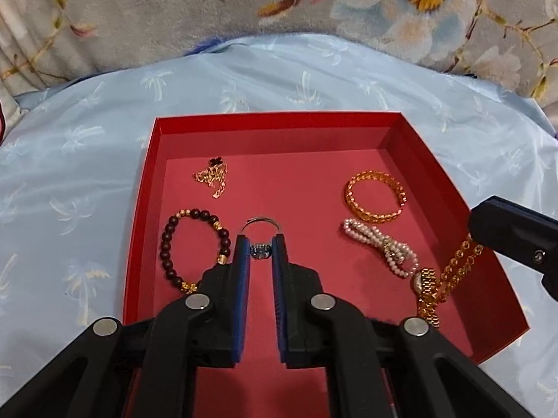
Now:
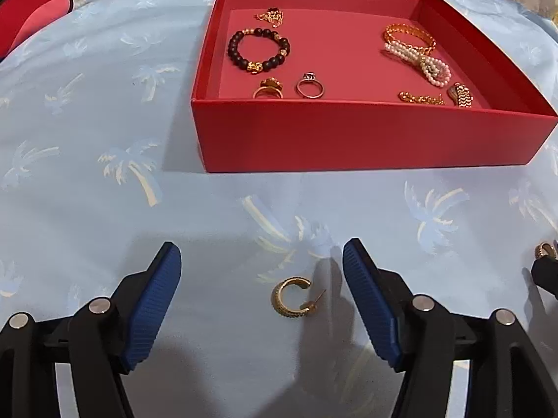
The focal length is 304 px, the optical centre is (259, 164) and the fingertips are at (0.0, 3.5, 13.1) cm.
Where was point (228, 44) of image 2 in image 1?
[161, 241]
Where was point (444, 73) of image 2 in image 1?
[410, 261]
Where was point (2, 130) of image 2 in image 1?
out of view
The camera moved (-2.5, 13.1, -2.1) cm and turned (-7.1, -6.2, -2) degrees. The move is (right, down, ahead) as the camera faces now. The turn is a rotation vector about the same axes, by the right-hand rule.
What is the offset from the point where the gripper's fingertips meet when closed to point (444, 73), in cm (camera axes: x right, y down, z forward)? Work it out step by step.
In image 1: (410, 261)
Lens distortion: too large to triangulate
Estimated depth ≈ 21.6 cm
Right of the camera ≈ 15.8 cm
Down from the camera ≈ -7.8 cm
Offset = (right, down, depth) - fingertips = (15.8, -7.8, 21.6) - (0.0, 3.5, 13.1) = (15.8, -11.3, 8.5) cm
Between the fingers? no
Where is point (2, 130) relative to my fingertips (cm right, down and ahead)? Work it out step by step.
In image 1: out of view, so can't triangulate
Estimated depth ≈ 19.0 cm
Right of the camera ≈ -22.2 cm
Down from the camera ≈ -3.0 cm
Offset = (right, down, depth) - fingertips = (-22.2, -3.0, 19.0) - (0.0, 3.5, 13.1) = (-22.2, -6.5, 5.9) cm
Between the fingers? no
